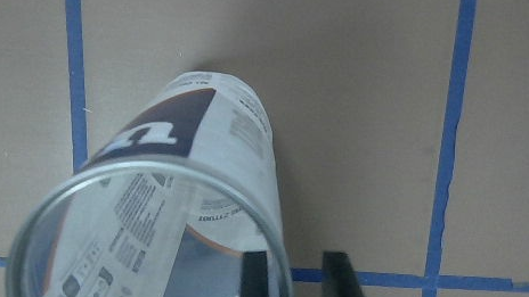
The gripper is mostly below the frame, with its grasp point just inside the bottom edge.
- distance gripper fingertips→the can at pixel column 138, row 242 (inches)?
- Approximately 3.2 inches
